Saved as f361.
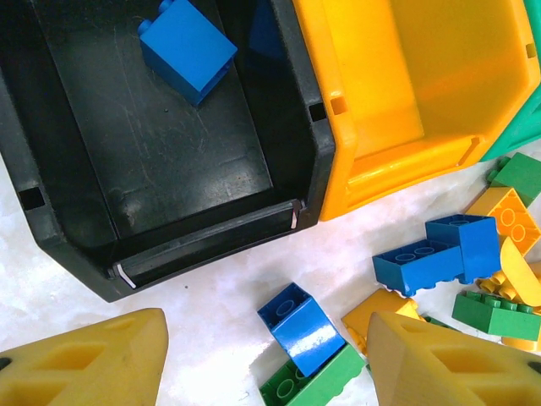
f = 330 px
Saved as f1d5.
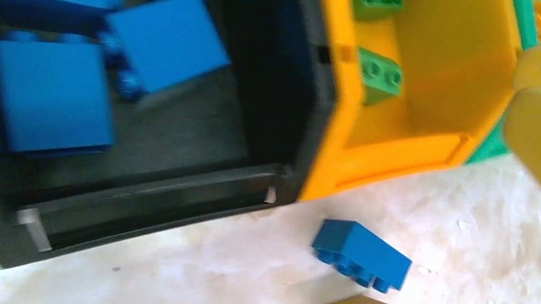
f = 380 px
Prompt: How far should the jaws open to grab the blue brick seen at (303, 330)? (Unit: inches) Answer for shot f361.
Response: 1.2

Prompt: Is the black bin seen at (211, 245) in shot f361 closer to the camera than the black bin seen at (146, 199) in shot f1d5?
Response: no

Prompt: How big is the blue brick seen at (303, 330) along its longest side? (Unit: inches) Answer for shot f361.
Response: 2.0

